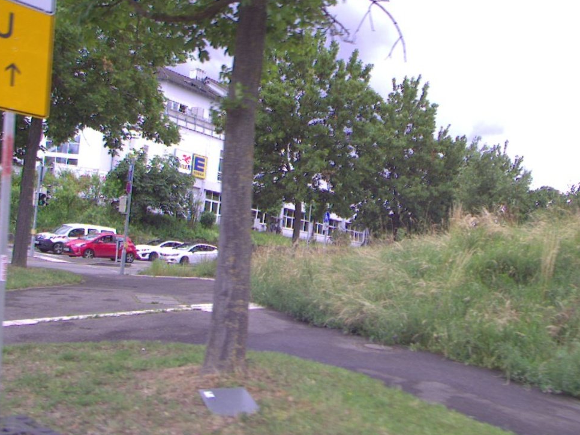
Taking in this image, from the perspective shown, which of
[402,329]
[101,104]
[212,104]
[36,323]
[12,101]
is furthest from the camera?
[101,104]

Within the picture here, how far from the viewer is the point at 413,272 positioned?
41.2 ft

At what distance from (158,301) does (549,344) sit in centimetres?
787

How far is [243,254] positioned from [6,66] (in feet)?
8.87

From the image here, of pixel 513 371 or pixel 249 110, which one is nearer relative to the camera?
pixel 249 110

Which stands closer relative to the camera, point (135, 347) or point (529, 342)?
point (135, 347)

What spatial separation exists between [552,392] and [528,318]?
8.30 feet

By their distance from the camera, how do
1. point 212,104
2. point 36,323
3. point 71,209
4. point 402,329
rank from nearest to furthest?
point 212,104 < point 36,323 < point 402,329 < point 71,209

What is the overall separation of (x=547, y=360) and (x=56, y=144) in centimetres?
1687

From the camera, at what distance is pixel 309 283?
1277 centimetres

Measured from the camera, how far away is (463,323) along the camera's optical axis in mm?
9956

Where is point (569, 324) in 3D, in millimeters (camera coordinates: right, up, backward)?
(4370, -1597, -8868)

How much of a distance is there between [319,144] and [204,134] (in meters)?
28.7

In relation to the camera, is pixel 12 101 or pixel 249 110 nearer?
pixel 12 101

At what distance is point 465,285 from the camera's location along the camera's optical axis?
446 inches

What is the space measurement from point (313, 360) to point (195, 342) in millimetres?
1732

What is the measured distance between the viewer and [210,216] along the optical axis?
51.3 metres

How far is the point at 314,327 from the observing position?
1071 cm

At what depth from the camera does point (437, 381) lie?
703 centimetres

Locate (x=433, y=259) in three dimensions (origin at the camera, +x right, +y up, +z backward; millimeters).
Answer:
(3084, -856, -12422)

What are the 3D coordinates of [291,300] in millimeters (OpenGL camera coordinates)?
(49, -1585, -11667)

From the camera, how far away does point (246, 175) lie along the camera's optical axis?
19.0ft

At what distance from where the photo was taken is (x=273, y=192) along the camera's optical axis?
3248 cm
